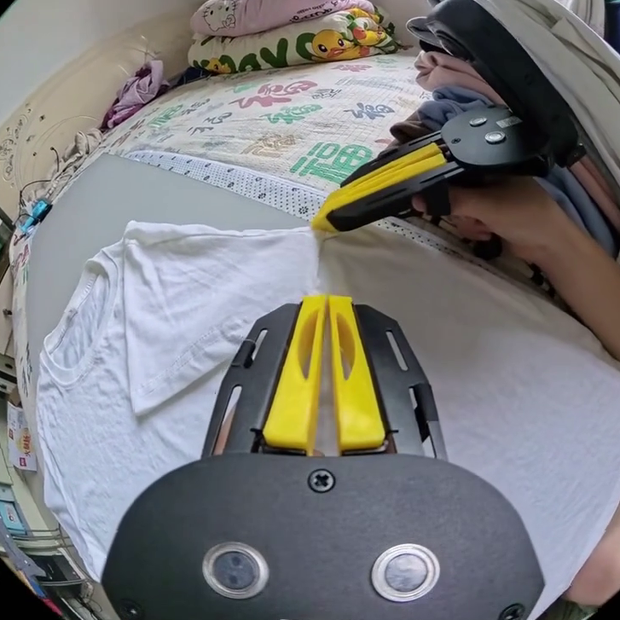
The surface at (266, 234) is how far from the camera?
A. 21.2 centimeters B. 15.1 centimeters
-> A
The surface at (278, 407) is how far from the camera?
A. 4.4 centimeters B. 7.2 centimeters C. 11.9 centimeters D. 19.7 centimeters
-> B
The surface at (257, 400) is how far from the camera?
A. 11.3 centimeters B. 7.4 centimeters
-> B
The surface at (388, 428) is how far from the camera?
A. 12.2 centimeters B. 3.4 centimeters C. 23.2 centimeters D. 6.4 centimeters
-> D
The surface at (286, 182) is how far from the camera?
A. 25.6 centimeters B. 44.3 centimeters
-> A
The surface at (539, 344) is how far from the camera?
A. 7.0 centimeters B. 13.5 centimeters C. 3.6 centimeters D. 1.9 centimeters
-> B
